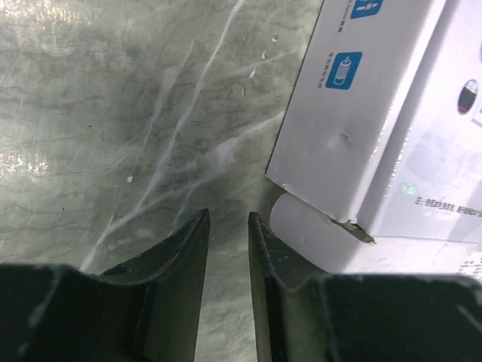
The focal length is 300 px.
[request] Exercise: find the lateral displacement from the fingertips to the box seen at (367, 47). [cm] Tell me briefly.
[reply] Close to 5.6 cm to the right.
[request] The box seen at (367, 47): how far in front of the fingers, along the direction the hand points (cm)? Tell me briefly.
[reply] About 3.4 cm.
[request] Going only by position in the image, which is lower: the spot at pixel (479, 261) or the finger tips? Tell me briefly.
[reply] In the image, the spot at pixel (479, 261) appears lower than the finger tips.
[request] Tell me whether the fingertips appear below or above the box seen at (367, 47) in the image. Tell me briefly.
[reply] The fingertips appear below the box seen at (367, 47) in the image.
